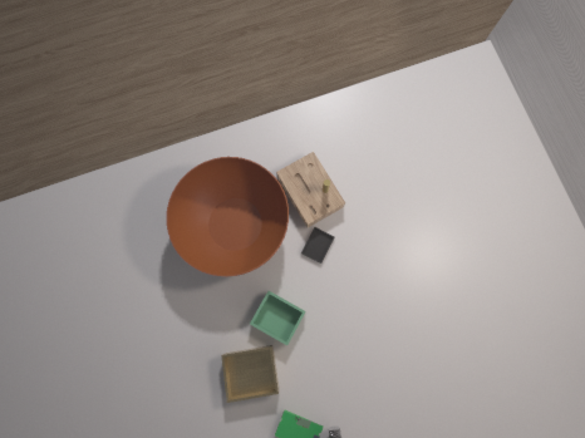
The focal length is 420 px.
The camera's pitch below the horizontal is 78 degrees.
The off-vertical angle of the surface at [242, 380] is 90 degrees.
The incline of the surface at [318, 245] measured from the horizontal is 0 degrees.
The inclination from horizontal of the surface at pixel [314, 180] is 1 degree.
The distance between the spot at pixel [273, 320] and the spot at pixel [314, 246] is 19.1 centimetres.
